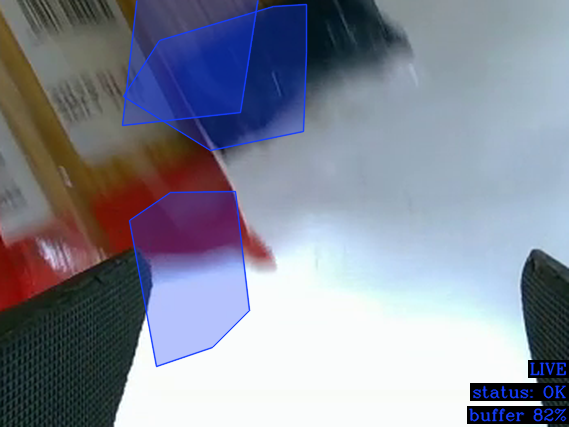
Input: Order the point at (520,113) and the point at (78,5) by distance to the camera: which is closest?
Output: The point at (78,5).
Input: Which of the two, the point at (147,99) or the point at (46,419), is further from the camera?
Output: The point at (147,99).
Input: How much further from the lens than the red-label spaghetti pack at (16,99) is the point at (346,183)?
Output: 10 cm.
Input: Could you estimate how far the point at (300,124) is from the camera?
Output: 29 cm.
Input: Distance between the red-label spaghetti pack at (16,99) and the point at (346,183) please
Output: 15 cm.
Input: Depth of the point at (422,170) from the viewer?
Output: 28 cm.
